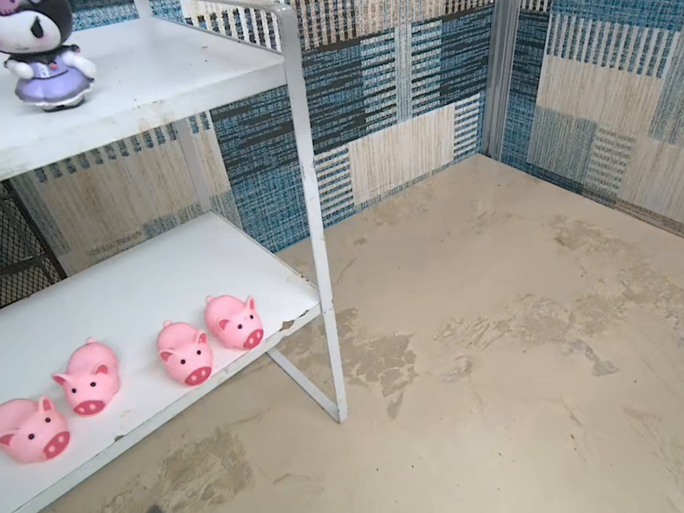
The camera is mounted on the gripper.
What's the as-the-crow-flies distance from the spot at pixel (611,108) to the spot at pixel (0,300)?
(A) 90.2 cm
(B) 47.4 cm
(A) 90.2 cm
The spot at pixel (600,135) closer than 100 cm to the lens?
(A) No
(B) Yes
(B) Yes
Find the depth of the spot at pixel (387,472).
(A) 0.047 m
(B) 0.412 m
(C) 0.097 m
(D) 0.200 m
(B) 0.412 m
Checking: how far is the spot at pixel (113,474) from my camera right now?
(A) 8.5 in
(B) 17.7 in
(B) 17.7 in
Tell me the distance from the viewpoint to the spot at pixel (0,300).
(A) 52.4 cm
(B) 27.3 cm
(A) 52.4 cm
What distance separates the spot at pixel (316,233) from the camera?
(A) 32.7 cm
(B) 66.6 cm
(A) 32.7 cm
